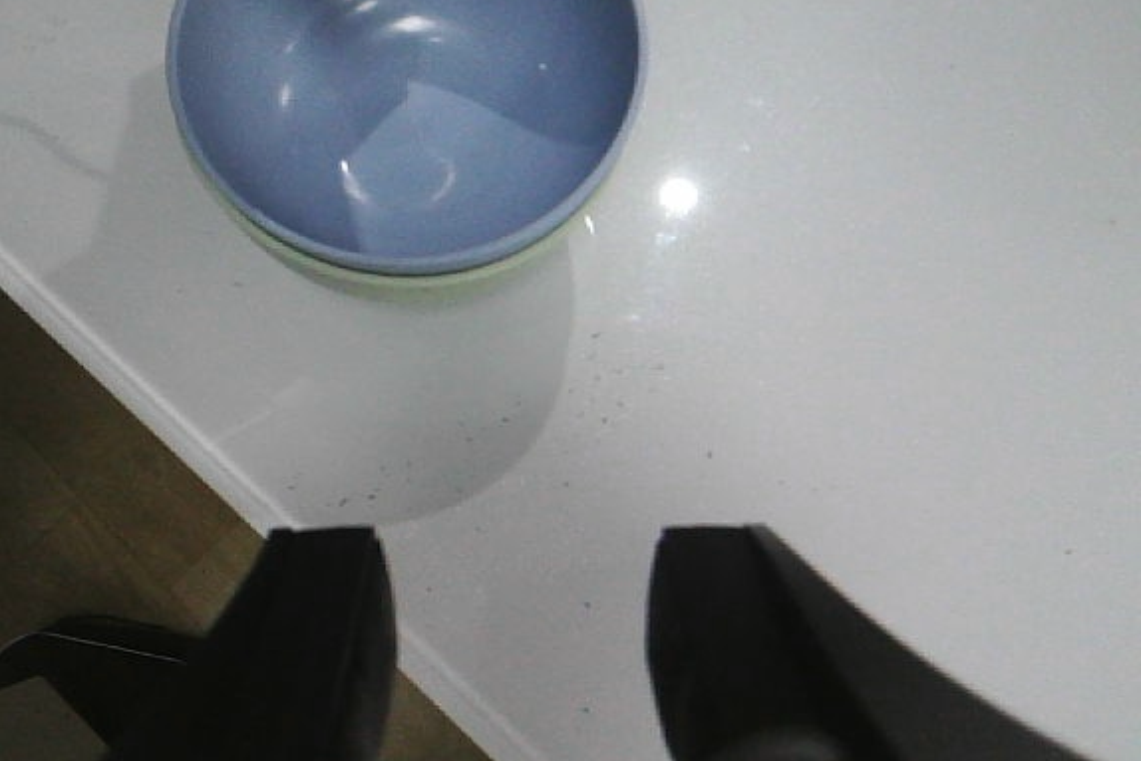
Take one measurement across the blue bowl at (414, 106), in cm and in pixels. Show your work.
Physical span ≈ 13.4 cm
Opposite edges: (170, 90), (639, 74)
Apparent span = √((639 − 170)² + (90 − 74)²) = 469 px
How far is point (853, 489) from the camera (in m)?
0.30
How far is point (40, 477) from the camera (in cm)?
104.2
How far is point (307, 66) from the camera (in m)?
0.33
